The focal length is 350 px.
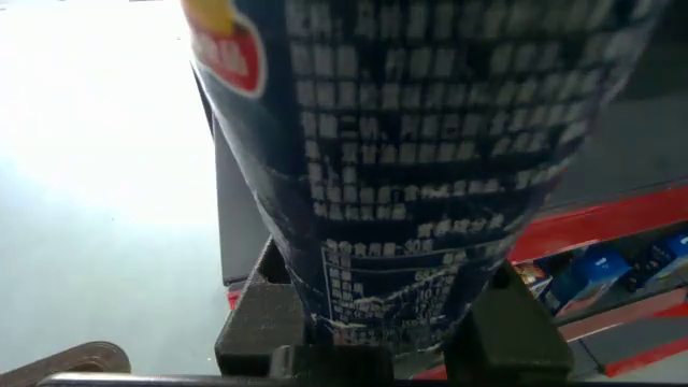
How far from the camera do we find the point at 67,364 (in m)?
0.278

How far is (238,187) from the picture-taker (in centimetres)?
33.3
